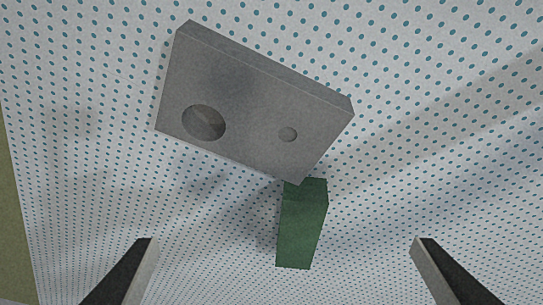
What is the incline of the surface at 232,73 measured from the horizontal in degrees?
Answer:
0 degrees.
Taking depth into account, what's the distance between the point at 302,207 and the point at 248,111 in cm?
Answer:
12.1 centimetres.
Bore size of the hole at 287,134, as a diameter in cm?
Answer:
1.7 centimetres.
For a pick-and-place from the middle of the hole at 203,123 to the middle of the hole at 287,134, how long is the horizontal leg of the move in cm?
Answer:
7.3 centimetres.
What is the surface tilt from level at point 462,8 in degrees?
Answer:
0 degrees.
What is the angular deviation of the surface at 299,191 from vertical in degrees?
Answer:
0 degrees.
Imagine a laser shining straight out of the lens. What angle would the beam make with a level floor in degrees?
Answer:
50 degrees.
